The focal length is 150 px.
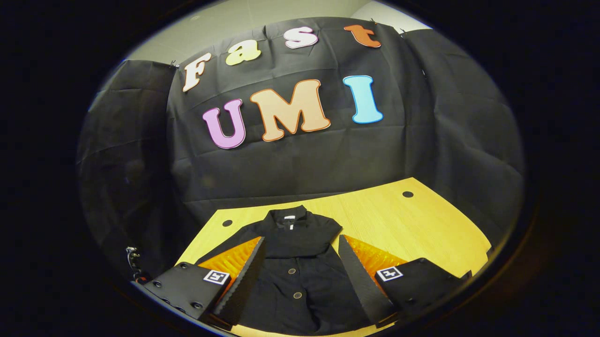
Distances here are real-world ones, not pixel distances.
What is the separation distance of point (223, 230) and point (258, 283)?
0.338 metres

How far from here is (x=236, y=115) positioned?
2.303ft

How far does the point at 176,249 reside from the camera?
0.703 meters

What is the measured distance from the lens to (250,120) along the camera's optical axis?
71.0 centimetres

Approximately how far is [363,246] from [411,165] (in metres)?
0.825

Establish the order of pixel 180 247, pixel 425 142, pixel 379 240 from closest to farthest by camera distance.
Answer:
pixel 379 240 → pixel 425 142 → pixel 180 247

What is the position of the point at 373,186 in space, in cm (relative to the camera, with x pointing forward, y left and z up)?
(75.7, -41.3, -1.6)

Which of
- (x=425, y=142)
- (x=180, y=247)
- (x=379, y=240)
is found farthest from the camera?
(x=180, y=247)

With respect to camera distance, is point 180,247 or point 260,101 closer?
point 260,101

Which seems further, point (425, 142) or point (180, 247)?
point (180, 247)

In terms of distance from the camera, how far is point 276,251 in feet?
1.367

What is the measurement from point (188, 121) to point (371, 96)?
1058 mm

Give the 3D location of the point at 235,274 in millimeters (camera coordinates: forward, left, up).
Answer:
(78, 40, -68)

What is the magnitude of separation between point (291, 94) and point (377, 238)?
769 mm

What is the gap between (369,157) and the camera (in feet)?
2.326

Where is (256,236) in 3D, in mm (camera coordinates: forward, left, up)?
(495, 140, -208)

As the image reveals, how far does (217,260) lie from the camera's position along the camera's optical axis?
0.092m

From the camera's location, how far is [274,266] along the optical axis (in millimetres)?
360

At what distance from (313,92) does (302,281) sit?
0.830 meters

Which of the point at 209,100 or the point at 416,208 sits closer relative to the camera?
the point at 416,208

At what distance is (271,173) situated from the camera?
81.5cm

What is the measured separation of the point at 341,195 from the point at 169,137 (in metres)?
1.162

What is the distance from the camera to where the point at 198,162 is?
2.715 feet
